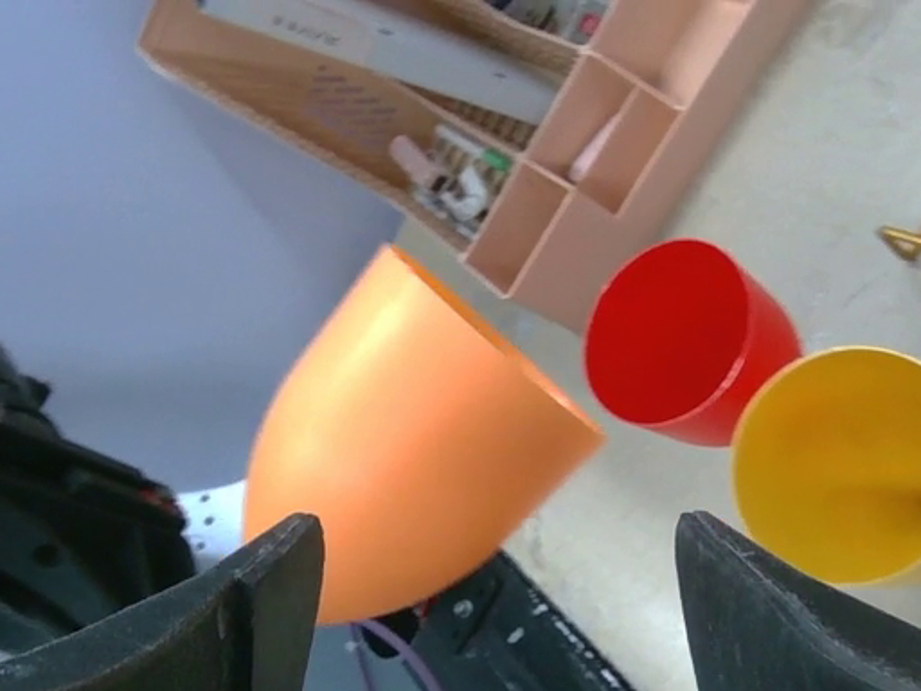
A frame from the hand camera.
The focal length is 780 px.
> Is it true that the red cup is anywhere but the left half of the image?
Yes.
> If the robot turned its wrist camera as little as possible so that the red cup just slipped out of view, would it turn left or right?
Left.
